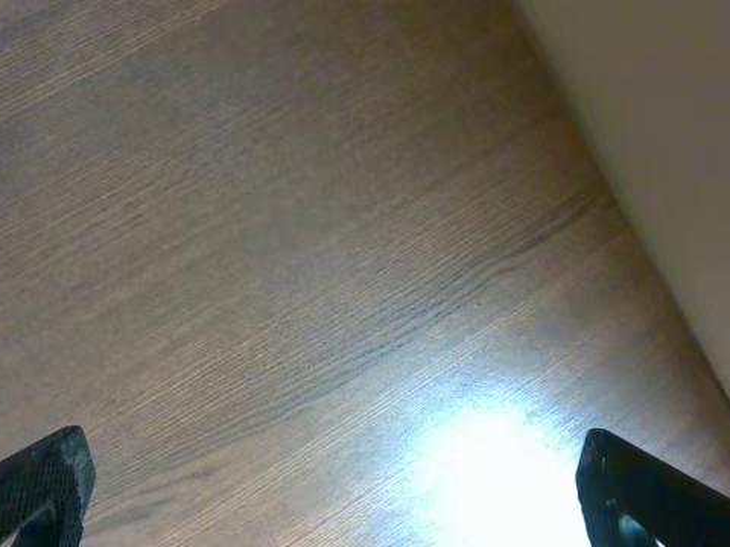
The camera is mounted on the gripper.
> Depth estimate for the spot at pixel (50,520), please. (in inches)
3.1 inches
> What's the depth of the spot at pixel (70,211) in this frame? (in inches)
12.5 inches
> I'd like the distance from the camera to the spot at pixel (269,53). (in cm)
34.8 centimeters
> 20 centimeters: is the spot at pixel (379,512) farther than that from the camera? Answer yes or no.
yes
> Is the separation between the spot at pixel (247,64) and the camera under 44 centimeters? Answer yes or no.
yes
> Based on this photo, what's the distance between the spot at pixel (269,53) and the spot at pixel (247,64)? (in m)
0.018 meters
